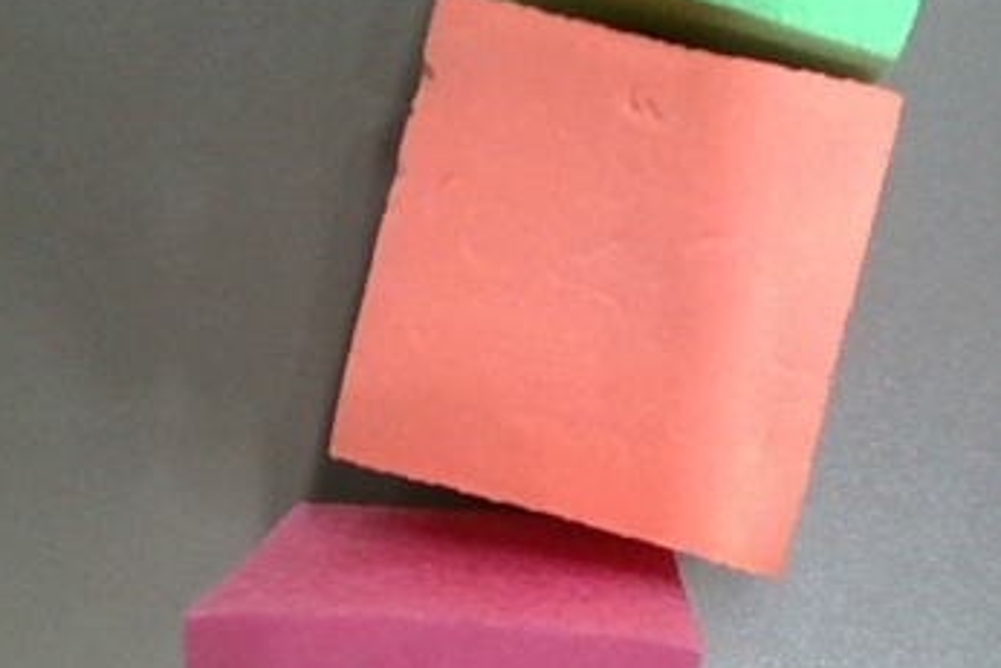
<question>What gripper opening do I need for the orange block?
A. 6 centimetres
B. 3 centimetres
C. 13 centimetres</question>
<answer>A</answer>
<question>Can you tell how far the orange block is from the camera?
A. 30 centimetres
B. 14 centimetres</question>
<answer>B</answer>
